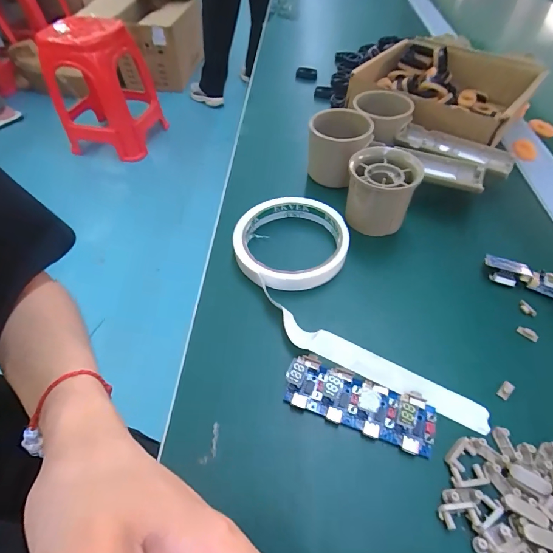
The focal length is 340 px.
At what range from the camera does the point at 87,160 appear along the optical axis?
1700 millimetres

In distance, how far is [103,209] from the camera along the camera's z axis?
1801mm

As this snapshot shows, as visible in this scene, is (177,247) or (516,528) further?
(177,247)

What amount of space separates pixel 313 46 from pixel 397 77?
413 mm

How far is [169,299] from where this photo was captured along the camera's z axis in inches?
79.21

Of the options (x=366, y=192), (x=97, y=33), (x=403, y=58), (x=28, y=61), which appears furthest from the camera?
(x=28, y=61)

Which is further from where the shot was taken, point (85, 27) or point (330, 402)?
point (85, 27)

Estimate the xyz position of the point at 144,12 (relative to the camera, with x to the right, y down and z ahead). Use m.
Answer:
(-0.646, -1.290, 1.660)

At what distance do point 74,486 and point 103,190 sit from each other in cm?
187.1

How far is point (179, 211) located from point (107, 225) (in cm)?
44.6

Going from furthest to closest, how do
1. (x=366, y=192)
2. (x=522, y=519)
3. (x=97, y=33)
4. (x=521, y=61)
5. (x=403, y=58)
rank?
(x=97, y=33), (x=403, y=58), (x=521, y=61), (x=366, y=192), (x=522, y=519)

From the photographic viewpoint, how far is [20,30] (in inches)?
69.90

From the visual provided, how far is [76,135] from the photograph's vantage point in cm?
139.7

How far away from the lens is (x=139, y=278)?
6.454 ft

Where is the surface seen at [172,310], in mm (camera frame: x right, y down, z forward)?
(-613, 202, 1999)

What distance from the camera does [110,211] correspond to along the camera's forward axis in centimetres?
180.1

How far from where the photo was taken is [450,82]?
41.2 centimetres

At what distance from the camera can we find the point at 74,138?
144.3 centimetres

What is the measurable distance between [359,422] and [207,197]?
1755 mm

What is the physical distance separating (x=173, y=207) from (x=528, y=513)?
1.75 meters

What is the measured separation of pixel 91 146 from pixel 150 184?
0.938 ft

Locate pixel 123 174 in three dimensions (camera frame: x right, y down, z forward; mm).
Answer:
(-745, -494, 1650)

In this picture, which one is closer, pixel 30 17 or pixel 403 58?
pixel 403 58
